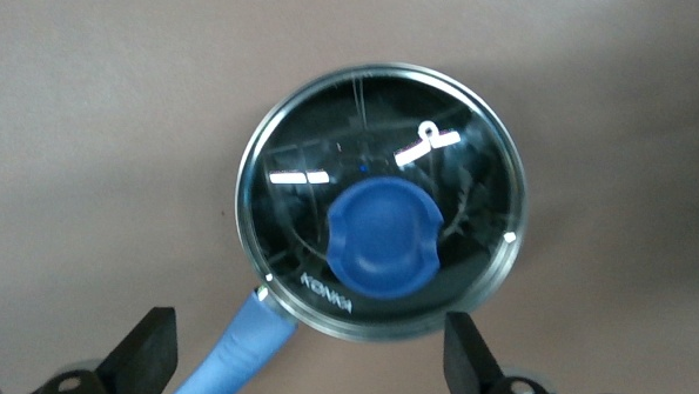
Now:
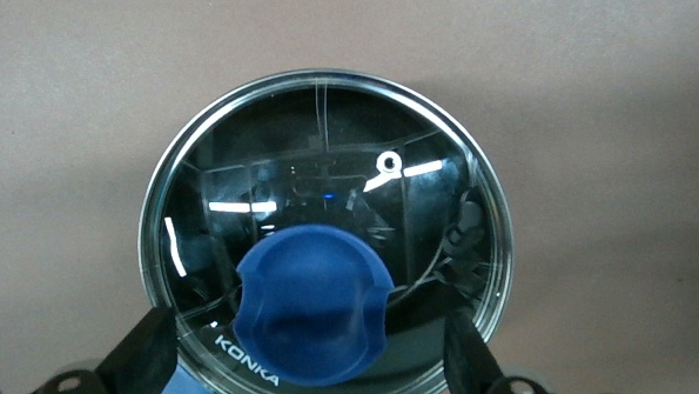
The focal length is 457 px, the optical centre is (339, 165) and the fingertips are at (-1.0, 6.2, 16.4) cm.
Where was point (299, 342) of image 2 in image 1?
[375, 265]
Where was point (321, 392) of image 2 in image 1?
[382, 316]
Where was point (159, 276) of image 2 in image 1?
[251, 234]
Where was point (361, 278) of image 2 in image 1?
[418, 213]
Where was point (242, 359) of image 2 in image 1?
[322, 292]
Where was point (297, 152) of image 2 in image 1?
[341, 131]
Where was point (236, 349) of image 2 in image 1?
[317, 284]
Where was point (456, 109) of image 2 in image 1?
[471, 87]
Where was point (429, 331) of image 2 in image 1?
[455, 272]
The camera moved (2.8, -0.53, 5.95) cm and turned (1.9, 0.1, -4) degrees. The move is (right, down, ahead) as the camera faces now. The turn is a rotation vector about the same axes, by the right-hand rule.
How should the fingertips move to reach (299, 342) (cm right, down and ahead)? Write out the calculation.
Match in image 1: (375, 265)
Lens distortion: small
With the camera's turn undone = (375, 265) rotated by (-1.9, -0.1, 4) degrees = (367, 283)
Disparity in x = 367 − 299 = 68 px
Pixels from centre = 367 − 339 = 28 px
Depth = (focal length × move right − pixels from centre × move ahead) / disparity = (457 × 2.8 − 28 × 5.95) / 68 = (1279.6 − 166.6) / 68 = 1113 / 68 = 16.4 cm
Right of the camera = (x − centre x) × depth / focal length = (299 − 339) × 16.4 / 457 = -1.4 cm
Down from the camera = (y − centre y) × depth / focal length = (342 − 165) × 16.4 / 457 = 6.4 cm
Offset = (right, down, depth) − fingertips = (-1.4, 6.4, 16.4) − (-1.0, 6.2, 16.4) = (-0.4, 0.2, 0.0) cm
Is that point where the fingertips would close? yes
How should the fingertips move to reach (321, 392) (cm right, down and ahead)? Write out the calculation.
Match in image 1: (382, 316)
Lens distortion: small
With the camera's turn undone = (382, 316) rotated by (-1.9, -0.1, 4) degrees = (370, 336)
Disparity in y = 336 − 392 = -56 px
Pixels from centre = 336 − 165 = 171 px
Depth = (focal length × move down − pixels from centre × move ahead) / disparity = (457 × (-0.53) − 171 × 5.95) / (-56) = (-242.21 − 1017.45) / (-56) = -1259.66 / (-56) = 22.5 cm
Right of the camera = (x − centre x) × depth / focal length = (321 − 339) × 22.5 / 457 = -0.9 cm
Down from the camera = (y − centre y) × depth / focal length = (392 − 165) × 22.5 / 457 = 11.2 cm
Offset = (right, down, depth) − fingertips = (-0.9, 11.2, 22.5) − (-1.0, 6.2, 16.4) = (0.1, 5.0, 6.1) cm
Is that point where the fingertips would close? no
